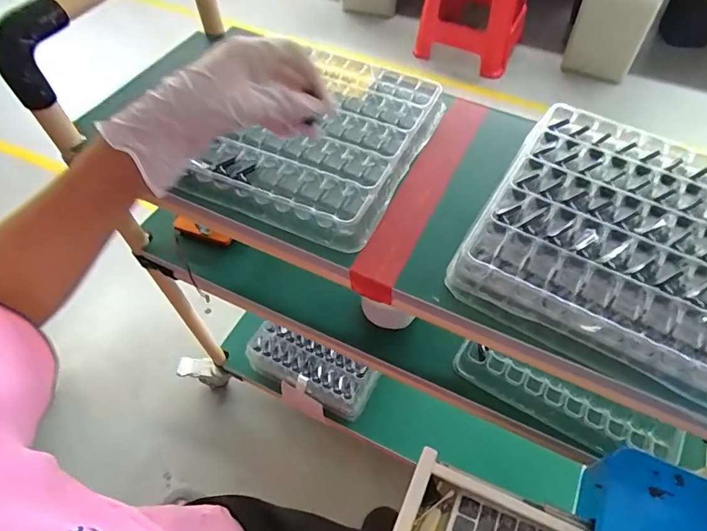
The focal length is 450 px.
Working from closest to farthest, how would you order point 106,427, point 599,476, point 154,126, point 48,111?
point 154,126 < point 599,476 < point 48,111 < point 106,427

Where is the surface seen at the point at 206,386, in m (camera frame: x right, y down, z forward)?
(-0.342, 0.284, 1.099)

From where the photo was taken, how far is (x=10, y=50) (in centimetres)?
43.7

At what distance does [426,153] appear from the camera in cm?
51.6

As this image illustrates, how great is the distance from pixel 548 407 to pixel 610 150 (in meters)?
0.28

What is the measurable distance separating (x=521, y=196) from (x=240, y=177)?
272 millimetres

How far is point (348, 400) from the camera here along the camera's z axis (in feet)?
2.85

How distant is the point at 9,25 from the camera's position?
435mm

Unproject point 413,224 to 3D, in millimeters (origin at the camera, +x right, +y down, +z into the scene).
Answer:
(61, -42, 460)

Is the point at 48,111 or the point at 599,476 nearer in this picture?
the point at 599,476

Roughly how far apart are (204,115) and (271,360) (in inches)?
26.59

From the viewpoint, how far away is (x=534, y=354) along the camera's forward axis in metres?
0.39

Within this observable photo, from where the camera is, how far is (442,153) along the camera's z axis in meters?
0.53

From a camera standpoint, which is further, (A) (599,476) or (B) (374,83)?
(B) (374,83)

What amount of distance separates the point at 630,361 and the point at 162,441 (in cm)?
104.5

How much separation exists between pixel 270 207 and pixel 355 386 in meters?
0.51

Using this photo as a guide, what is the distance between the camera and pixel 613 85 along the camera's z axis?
186.7 centimetres

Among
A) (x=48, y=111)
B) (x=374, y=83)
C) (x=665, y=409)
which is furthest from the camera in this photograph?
(x=374, y=83)

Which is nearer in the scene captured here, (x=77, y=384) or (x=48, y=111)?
(x=48, y=111)

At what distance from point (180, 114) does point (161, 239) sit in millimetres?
415

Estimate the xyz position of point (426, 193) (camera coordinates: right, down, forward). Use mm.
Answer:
(81, -79, 498)

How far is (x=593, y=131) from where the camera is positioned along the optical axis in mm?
459

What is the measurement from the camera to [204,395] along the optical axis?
1.10m
